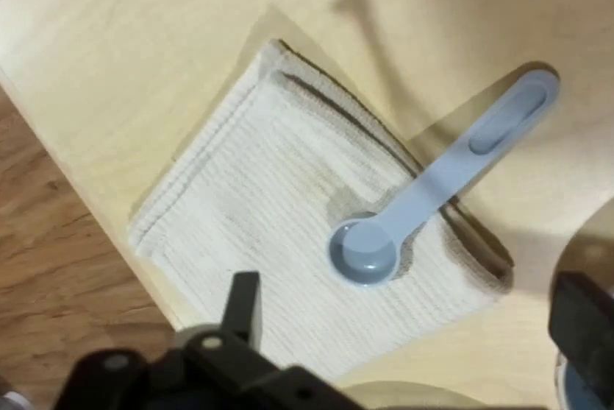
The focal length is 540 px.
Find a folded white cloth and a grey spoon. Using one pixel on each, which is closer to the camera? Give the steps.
Folded white cloth: at (268, 188), depth ≈ 32.8 cm
Grey spoon: at (434, 188), depth ≈ 27.5 cm
Compare the depths: 27.5 < 32.8
Answer: grey spoon
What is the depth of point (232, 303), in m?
0.136
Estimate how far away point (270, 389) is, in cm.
9.3
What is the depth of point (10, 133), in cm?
181.9
